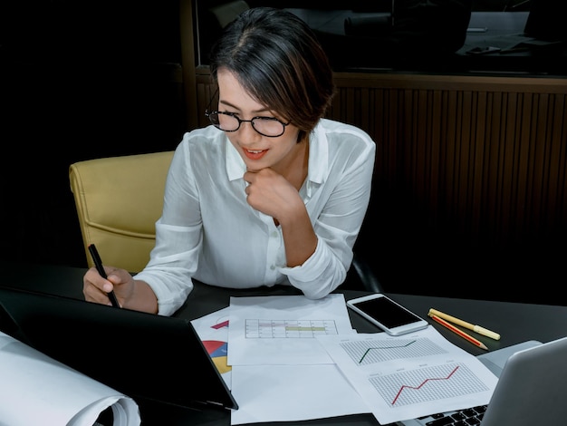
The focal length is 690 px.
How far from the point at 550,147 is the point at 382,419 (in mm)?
2295

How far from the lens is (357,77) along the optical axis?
3.11 m

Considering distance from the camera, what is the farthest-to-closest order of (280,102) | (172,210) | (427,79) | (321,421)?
(427,79), (172,210), (280,102), (321,421)

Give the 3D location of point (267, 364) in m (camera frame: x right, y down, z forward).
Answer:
(-0.03, 0.26, 1.20)

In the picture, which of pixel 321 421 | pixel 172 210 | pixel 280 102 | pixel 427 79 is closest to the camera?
pixel 321 421

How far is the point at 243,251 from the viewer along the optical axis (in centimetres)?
163

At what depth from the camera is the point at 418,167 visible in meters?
3.17

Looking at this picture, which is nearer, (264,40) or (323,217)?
(264,40)

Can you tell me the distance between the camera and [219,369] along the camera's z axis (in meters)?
1.19

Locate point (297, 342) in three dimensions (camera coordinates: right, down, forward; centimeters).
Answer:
(3, 24, 128)

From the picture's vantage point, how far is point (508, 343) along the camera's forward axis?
1.28 m

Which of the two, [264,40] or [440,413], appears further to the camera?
[264,40]

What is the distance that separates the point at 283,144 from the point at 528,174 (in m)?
1.99

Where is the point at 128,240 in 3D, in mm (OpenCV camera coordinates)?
(-428, 76, 1896)

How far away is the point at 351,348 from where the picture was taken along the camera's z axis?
49.1 inches

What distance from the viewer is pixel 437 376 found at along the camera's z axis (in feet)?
3.78

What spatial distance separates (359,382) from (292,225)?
43 centimetres

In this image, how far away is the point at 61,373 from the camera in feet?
3.14

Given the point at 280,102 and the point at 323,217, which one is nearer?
the point at 280,102

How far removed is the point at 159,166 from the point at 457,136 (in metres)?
1.61

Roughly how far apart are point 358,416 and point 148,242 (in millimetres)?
1015

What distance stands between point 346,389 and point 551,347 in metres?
0.41

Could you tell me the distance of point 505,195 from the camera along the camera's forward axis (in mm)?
3105
